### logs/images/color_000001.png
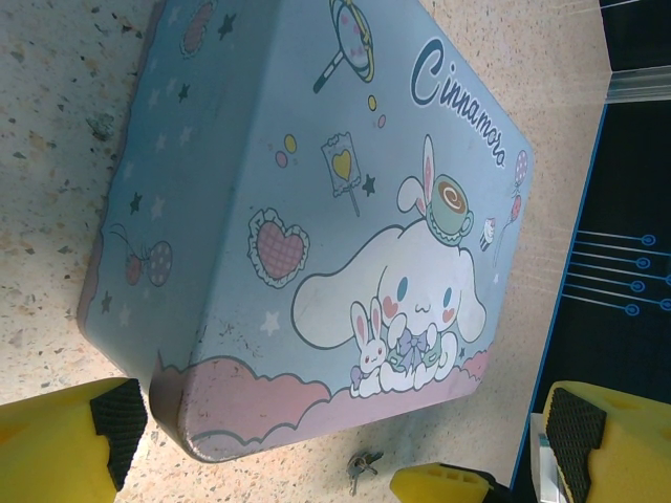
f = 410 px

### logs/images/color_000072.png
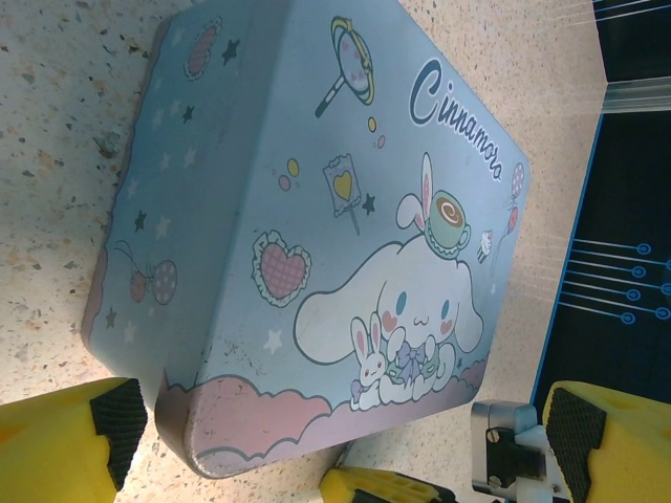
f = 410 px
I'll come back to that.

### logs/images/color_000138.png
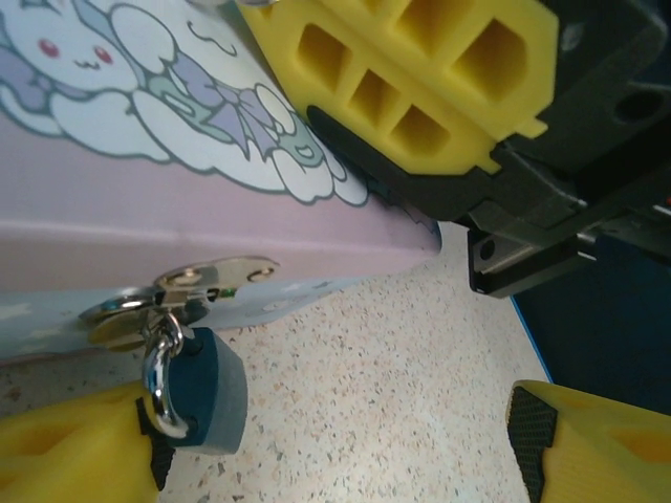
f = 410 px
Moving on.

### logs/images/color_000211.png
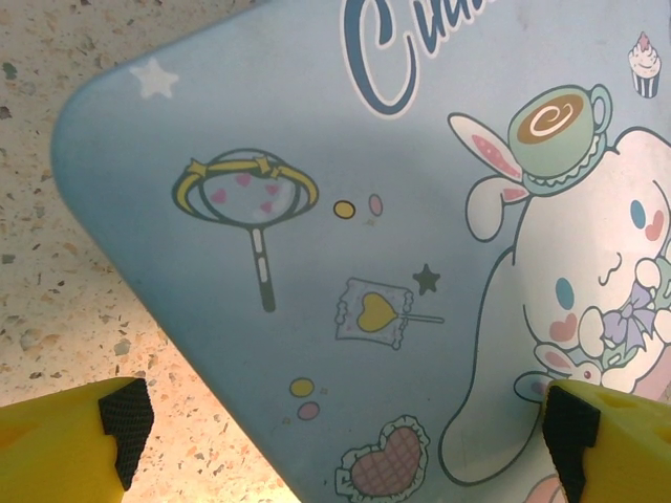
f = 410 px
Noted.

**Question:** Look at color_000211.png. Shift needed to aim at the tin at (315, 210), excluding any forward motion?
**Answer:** Needs 1 centimetre left and 4 centimetres up to point at the tin at (315, 210).

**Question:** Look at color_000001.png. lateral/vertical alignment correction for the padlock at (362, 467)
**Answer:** 2 centimetres right and 19 centimetres down, then it's aligned.

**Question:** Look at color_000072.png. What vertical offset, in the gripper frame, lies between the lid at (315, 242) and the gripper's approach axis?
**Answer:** Shift 3 centimetres up to line up.

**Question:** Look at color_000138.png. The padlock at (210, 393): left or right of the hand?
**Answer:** Left, I think.

